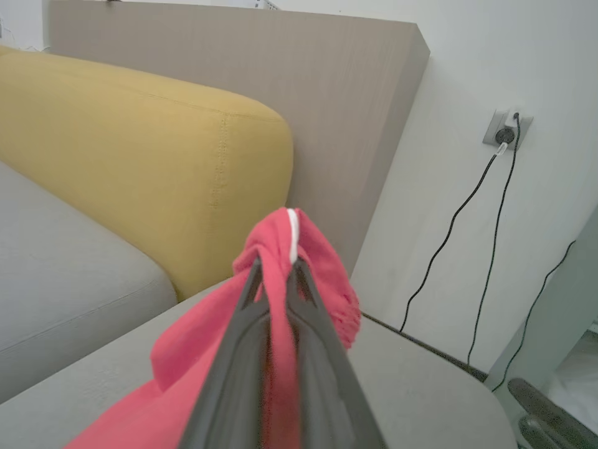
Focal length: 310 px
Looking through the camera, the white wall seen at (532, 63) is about 740 mm away.
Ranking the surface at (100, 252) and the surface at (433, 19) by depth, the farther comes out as the surface at (433, 19).
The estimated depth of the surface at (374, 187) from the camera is 884 mm.
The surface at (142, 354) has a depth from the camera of 359 mm.
